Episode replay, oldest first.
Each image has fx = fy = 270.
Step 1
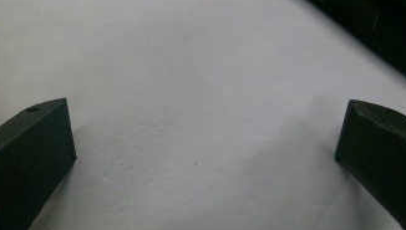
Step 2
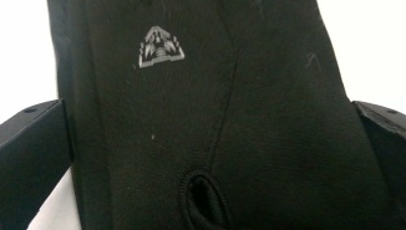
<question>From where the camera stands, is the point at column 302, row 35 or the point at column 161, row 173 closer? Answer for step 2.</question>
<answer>the point at column 161, row 173</answer>
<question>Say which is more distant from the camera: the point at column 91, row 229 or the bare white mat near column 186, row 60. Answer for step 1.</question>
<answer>the bare white mat near column 186, row 60</answer>
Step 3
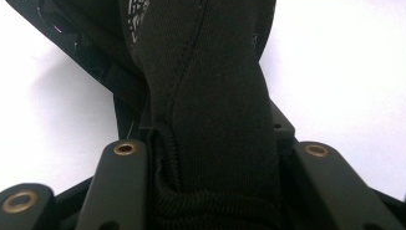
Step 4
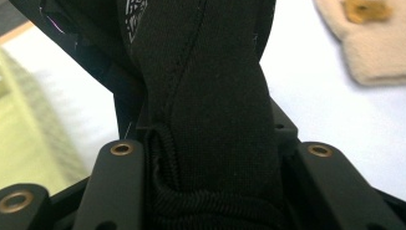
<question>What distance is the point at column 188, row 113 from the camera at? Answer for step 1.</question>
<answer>10.3 cm</answer>
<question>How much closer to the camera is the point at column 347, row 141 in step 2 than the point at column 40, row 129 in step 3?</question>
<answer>5.1 cm</answer>
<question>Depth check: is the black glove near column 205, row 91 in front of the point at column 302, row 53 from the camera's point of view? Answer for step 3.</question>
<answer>yes</answer>
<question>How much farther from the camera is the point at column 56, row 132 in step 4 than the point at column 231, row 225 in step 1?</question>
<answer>13.8 cm</answer>
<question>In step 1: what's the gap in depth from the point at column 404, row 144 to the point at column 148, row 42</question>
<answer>5.2 cm</answer>
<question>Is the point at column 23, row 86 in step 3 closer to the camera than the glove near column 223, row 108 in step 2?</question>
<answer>no</answer>
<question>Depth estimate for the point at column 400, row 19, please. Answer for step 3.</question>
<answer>17.1 cm</answer>
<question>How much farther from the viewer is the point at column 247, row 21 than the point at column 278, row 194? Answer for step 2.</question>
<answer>2.8 cm</answer>
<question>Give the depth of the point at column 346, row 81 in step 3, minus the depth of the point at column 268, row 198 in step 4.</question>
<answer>8.4 cm</answer>
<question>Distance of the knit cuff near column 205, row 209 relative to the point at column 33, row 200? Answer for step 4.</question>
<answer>3.9 cm</answer>
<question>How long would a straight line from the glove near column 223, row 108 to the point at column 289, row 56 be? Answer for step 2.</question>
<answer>3.3 cm</answer>
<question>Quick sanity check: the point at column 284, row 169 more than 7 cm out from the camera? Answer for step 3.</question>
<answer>yes</answer>
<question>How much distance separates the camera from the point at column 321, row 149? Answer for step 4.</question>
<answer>8.1 cm</answer>
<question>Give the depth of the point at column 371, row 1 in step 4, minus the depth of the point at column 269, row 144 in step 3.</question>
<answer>18.9 cm</answer>
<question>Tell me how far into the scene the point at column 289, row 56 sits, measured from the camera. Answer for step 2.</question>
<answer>10.0 cm</answer>
